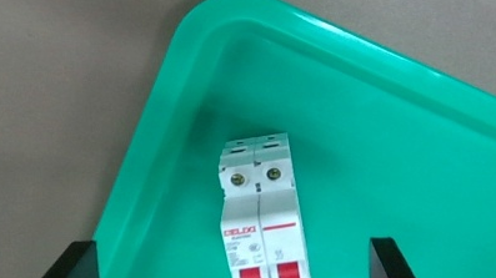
Euclidean distance, fingertips → the white breaker @ (260, 221) (inches)?
Answer:
2.2 inches
